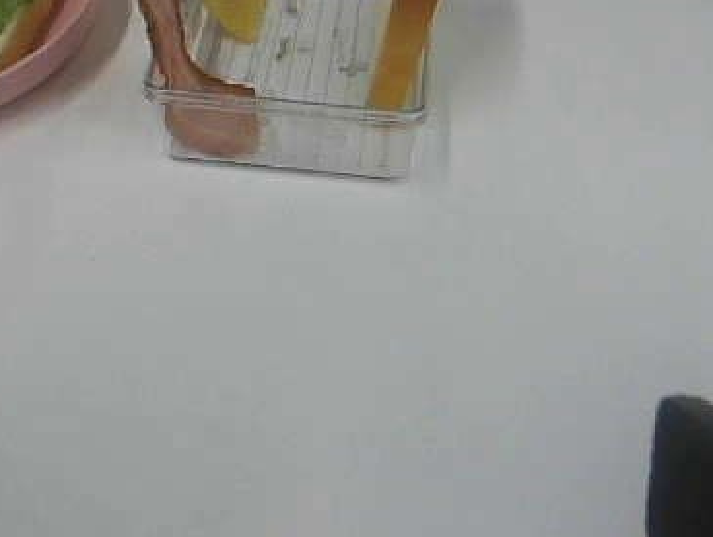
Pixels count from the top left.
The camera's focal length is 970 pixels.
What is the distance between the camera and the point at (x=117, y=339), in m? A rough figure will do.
0.41 meters
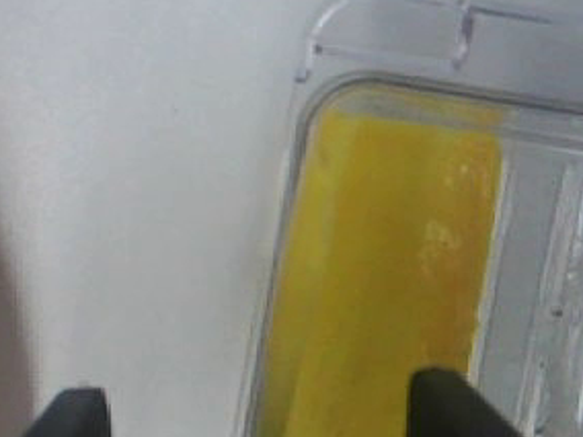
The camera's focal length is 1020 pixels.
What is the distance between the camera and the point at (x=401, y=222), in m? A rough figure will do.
0.17 meters
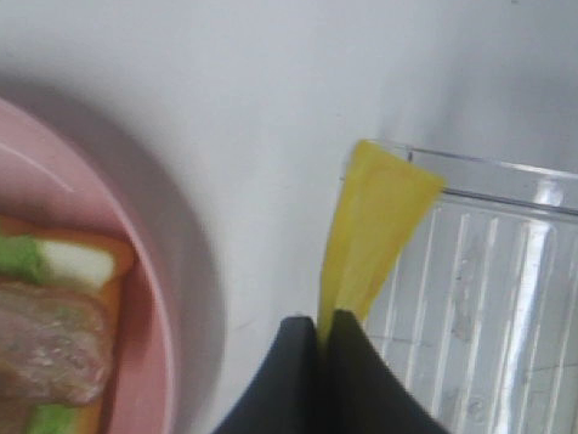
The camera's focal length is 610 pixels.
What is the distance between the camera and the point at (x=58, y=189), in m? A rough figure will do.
0.24 meters
